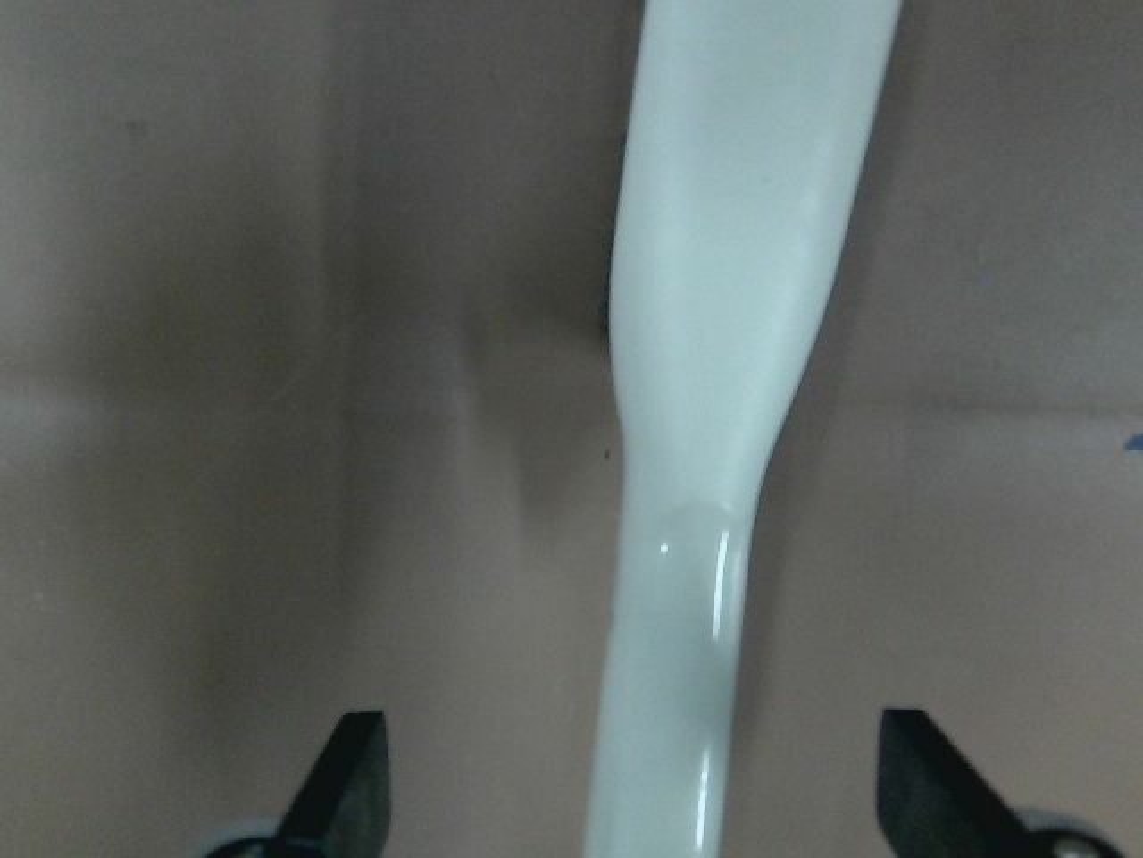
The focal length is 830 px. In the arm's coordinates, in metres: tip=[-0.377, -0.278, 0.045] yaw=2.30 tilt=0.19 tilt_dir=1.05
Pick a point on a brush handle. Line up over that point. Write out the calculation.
Brush handle: pixel (756, 90)
Going straight down, the gripper lands at: (640, 728)
Gap right in the image: about 0.016 m
Gap up in the image: about 0.114 m
Image right, in the arm's axes = (cos(yaw), sin(yaw)) = (cos(2.30), sin(2.30)) = (-0.666, 0.746)
Image up, in the arm's axes = (-sin(yaw), cos(yaw)) = (-0.746, -0.666)
Move = gap right * image right + gap up * image up = 0.016 * (-0.666, 0.746) + 0.114 * (-0.746, -0.666) = (-0.096, -0.064) m
Target = tip + move = (-0.377, -0.278) + (-0.096, -0.064) = (-0.473, -0.342) m
Length of the move = sqrt((-0.096)^2 + (-0.064)^2) = 0.115 m
Lined up before moving (within 0.02 m)? 0.115 >= 0.02, so no
